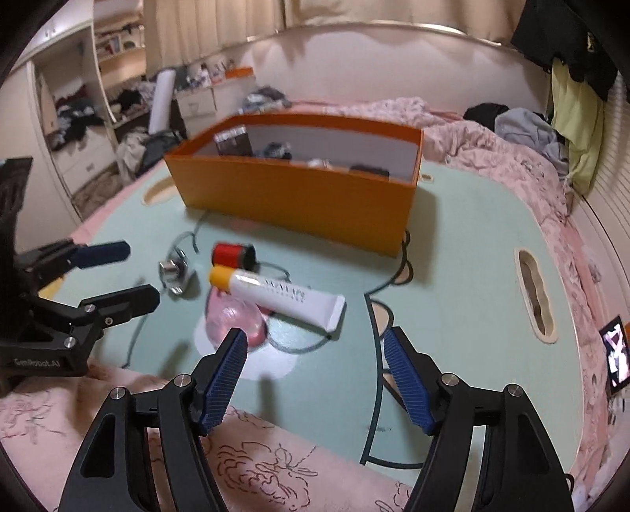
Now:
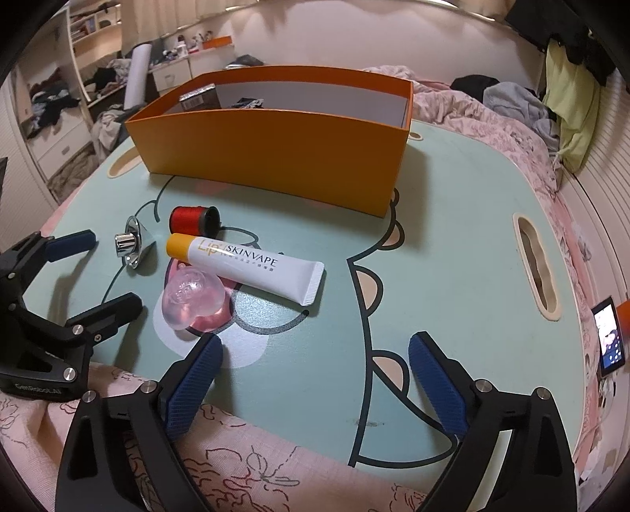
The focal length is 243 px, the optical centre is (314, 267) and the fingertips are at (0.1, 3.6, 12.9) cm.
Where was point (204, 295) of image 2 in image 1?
[244, 319]
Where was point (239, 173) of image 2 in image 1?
[271, 215]
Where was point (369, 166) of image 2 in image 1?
[383, 216]
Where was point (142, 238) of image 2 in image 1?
[187, 269]
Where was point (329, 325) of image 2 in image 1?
[348, 348]
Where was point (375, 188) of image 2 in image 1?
[388, 234]
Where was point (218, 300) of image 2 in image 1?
[255, 324]
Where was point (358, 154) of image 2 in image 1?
[374, 206]
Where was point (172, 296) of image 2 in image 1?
[215, 319]
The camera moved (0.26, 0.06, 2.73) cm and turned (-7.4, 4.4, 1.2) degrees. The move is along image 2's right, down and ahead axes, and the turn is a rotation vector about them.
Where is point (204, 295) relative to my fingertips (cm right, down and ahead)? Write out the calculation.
Match in image 1: (244, 319)
Lens distortion: too large to triangulate
Estimated depth ≈ 11.4 cm
Right of the camera ≈ -5.6 cm
Down from the camera ≈ 1.4 cm
Offset = (right, down, depth) − fingertips = (-5.6, 1.4, 11.4) − (0.1, 3.6, 12.9) = (-5.7, -2.2, -1.5) cm
Between the fingers? no
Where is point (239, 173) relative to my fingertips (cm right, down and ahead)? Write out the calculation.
Match in image 1: (271, 215)
Lens distortion: too large to triangulate
Estimated depth ≈ 16.5 cm
Right of the camera ≈ -5.6 cm
Down from the camera ≈ -7.0 cm
Offset = (right, down, depth) − fingertips = (-5.6, -7.0, 16.5) − (0.1, 3.6, 12.9) = (-5.7, -10.6, 3.6) cm
Between the fingers? no
